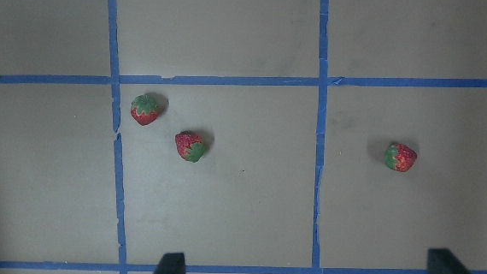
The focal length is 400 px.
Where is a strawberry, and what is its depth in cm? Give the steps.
Location: (144, 109)
Opposite edges: (134, 98), (155, 119)
Apparent span = √((155 − 134)² + (119 − 98)²) = 30 px
Actual span ≈ 3.2 cm
Depth = focal length × actual span / apparent span = 400 × 3.2 / 30 = 42.7 cm
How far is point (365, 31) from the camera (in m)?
0.45
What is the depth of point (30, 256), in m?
0.50
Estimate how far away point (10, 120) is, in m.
0.47
